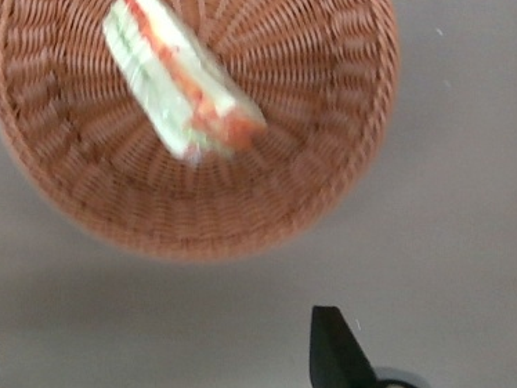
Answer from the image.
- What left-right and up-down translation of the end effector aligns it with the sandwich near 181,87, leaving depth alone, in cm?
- 0.4 cm to the right and 5.8 cm up.
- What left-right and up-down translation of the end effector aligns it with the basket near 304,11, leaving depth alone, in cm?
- 9.5 cm to the right and 10.9 cm up.
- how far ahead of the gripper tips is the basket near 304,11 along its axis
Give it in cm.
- 26.4 cm.
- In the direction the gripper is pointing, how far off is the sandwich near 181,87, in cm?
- 17.2 cm.
